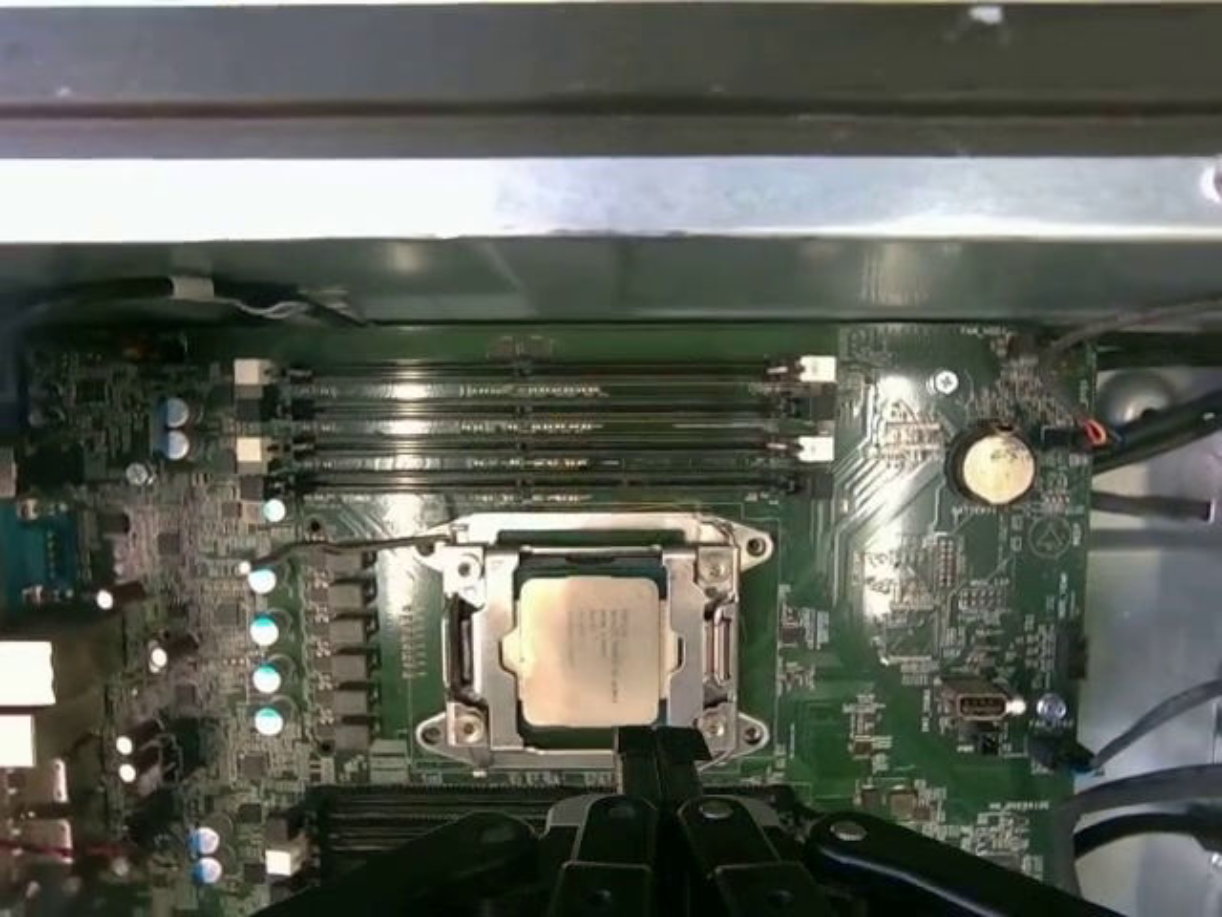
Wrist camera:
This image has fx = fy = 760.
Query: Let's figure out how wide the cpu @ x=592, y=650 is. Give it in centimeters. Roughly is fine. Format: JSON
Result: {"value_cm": 5}
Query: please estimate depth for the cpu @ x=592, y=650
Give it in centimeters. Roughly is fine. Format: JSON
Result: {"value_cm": 21}
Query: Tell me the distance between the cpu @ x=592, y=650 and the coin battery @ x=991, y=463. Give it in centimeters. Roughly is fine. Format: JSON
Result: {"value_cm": 12}
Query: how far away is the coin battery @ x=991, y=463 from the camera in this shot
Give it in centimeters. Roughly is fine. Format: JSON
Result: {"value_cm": 21}
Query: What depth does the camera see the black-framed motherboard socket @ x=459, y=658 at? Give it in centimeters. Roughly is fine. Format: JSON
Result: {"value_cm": 22}
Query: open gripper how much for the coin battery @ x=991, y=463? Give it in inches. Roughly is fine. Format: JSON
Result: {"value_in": 1}
